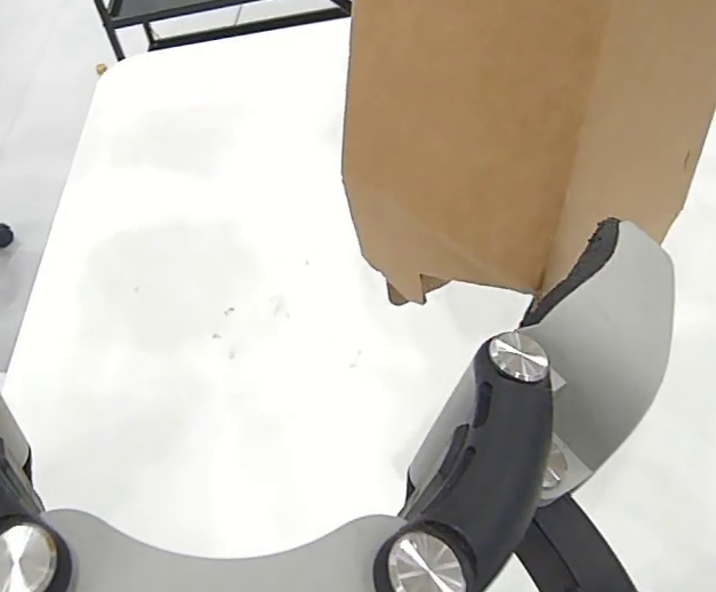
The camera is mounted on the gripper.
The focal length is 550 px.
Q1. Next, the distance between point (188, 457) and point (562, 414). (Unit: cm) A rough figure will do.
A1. Roughly 28 cm.

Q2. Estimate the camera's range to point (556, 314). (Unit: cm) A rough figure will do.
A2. Roughly 9 cm.

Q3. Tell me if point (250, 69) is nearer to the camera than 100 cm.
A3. Yes.

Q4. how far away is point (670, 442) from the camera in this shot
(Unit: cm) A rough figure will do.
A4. Roughly 33 cm.

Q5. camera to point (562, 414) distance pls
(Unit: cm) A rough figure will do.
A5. Roughly 9 cm.

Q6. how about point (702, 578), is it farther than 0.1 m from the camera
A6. Yes.

